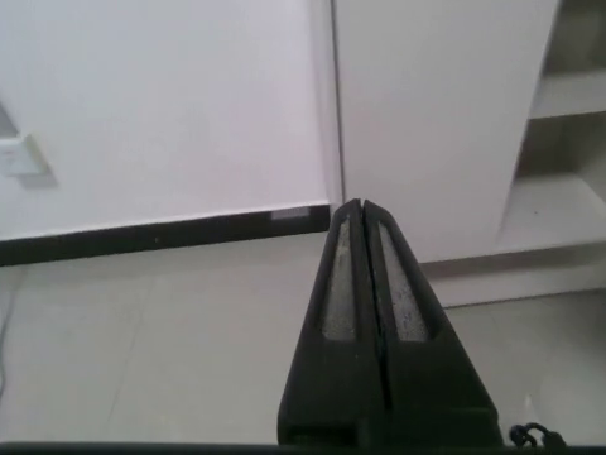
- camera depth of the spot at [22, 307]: 77.0 cm
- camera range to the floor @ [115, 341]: 70.0 cm
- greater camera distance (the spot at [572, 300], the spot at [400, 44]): The spot at [572, 300]
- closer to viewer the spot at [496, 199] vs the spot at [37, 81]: The spot at [496, 199]
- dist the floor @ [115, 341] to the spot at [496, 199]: 63.6 cm
